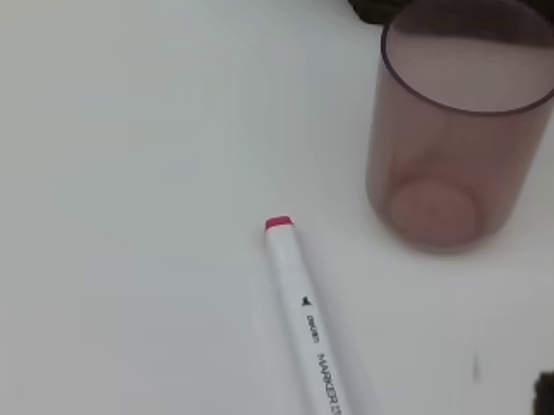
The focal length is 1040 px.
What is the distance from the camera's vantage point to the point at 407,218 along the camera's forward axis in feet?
1.319

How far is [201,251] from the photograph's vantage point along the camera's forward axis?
41.0 centimetres

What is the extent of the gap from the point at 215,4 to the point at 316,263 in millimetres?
155

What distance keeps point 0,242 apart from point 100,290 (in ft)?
0.155

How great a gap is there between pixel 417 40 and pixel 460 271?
3.68 inches

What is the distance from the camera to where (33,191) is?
42.5 centimetres

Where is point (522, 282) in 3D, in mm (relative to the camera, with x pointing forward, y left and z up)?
(408, -92, -28)

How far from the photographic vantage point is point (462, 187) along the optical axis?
1.237 ft

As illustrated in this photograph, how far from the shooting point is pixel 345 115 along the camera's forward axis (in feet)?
1.500

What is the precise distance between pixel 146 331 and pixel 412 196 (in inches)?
4.34

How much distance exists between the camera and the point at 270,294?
1.312 feet

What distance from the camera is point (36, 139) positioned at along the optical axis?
0.443 m

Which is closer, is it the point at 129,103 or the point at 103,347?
the point at 103,347

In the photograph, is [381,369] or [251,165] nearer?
[381,369]

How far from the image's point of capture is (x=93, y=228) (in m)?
0.415

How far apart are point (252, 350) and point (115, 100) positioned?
0.139 m

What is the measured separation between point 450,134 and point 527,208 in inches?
3.50

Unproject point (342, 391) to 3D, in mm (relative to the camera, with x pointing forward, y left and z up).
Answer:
(363, -22, -62)

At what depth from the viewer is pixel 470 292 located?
1.326 feet

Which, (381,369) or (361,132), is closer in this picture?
(381,369)

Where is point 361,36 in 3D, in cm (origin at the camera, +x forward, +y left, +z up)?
(48.7, -3.9, 7.9)
